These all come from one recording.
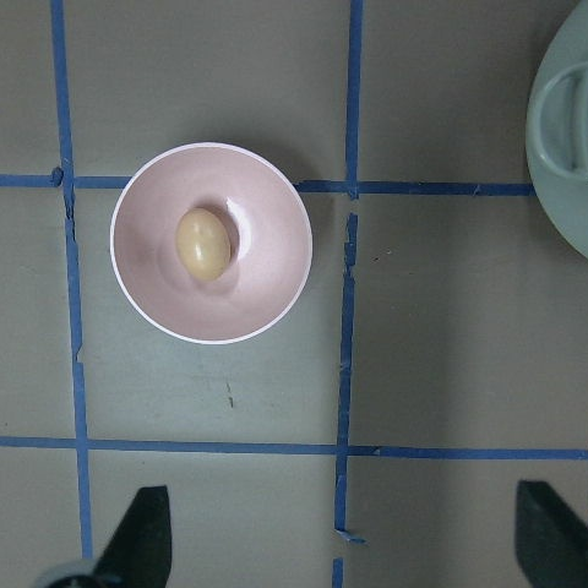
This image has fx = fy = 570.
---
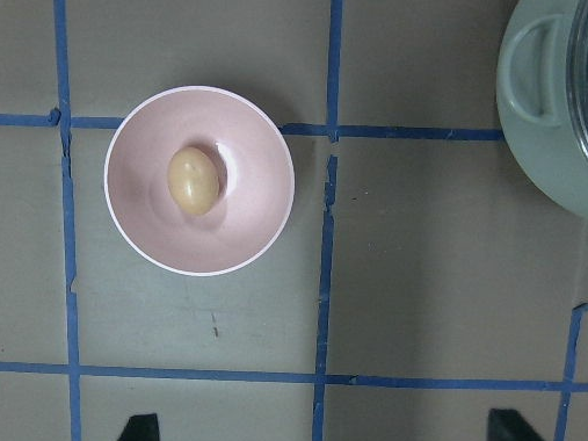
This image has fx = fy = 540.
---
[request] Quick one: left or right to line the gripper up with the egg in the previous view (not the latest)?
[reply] Left
